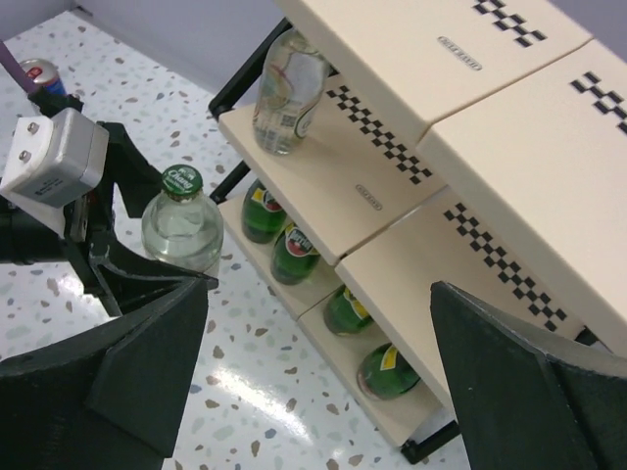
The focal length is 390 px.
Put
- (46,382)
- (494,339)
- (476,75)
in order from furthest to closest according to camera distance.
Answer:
(476,75), (494,339), (46,382)

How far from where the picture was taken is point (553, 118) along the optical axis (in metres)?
0.278

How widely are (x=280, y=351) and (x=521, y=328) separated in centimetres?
52.1

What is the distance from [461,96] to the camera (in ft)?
0.861

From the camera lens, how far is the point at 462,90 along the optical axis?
0.873 feet

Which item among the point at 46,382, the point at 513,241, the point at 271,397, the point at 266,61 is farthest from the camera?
the point at 271,397

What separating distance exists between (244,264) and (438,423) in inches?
15.28

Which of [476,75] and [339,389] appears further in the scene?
[339,389]

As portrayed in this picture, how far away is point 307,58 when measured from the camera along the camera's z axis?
359 mm

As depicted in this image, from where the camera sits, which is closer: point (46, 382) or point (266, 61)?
point (46, 382)

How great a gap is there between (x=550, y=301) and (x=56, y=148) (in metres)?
0.499

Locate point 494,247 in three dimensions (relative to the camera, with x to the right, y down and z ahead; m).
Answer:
(0.215, 0.008, 0.477)

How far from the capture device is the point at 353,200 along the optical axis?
45.5cm

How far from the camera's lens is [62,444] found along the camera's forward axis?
0.224 feet

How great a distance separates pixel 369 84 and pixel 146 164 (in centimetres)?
17.8

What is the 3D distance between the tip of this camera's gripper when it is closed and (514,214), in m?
0.140

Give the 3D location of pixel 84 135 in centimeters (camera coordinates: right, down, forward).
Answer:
(-12.2, -5.4, 19.7)

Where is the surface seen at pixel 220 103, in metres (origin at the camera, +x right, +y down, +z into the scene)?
(-0.125, -0.172, 0.478)

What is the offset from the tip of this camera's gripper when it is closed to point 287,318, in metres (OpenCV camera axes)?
(-0.052, 0.104, 0.458)

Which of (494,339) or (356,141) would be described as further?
(356,141)

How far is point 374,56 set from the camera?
260mm

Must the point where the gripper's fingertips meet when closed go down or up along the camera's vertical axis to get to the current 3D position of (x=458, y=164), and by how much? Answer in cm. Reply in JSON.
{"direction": "up", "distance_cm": 6.5}

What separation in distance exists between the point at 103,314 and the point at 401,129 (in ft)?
1.632

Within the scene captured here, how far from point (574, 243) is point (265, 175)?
1.041ft

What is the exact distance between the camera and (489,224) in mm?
239

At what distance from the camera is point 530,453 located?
0.255 feet

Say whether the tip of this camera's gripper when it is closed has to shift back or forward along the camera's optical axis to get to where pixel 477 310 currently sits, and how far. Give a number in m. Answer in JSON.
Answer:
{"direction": "back", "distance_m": 0.044}
